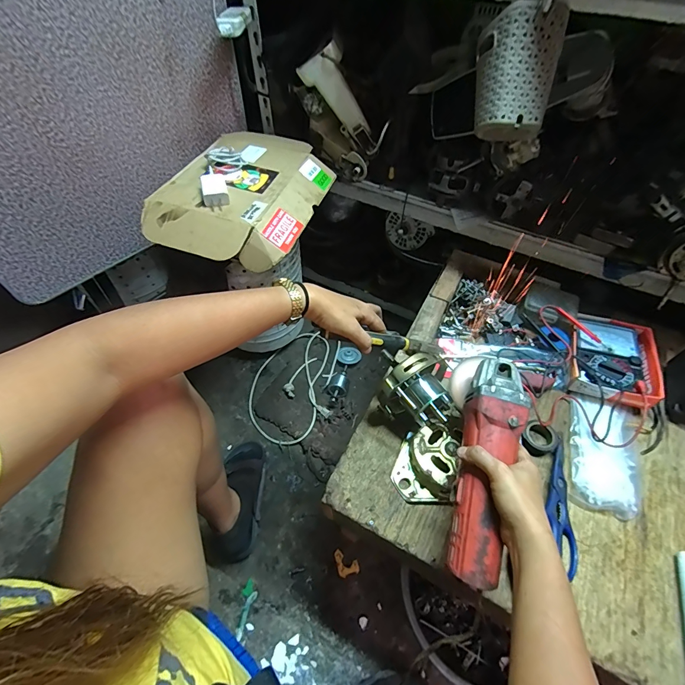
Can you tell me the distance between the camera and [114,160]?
65.7 cm

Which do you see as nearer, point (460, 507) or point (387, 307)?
point (460, 507)

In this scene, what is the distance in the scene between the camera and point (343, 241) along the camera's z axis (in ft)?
3.399

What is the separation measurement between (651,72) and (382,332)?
77.8cm

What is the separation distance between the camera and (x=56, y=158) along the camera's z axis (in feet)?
1.933

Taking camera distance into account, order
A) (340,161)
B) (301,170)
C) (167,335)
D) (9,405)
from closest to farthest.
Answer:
(9,405) → (167,335) → (301,170) → (340,161)

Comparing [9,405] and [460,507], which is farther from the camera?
[460,507]

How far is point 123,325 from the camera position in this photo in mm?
316

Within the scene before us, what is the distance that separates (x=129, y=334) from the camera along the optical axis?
31.5 cm

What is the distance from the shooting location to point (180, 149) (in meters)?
0.745

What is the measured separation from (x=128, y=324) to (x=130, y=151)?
0.530 meters

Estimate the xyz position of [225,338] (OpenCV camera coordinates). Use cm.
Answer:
(-12.2, -0.5, 37.4)

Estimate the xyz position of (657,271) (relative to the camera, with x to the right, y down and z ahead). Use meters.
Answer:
(0.580, -0.131, 0.659)

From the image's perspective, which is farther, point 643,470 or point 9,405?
point 643,470

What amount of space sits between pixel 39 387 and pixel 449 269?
0.689m

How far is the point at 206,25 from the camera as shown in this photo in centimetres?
65.1

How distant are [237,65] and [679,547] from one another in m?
1.091

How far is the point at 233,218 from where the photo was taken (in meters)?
0.592

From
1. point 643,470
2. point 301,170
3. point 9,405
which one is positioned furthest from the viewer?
point 301,170

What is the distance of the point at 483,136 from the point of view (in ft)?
1.925

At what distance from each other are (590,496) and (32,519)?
1.075 meters

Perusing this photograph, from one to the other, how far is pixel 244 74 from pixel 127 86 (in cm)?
24.4

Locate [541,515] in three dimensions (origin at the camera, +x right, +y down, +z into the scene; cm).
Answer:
(19.6, 17.1, 35.3)
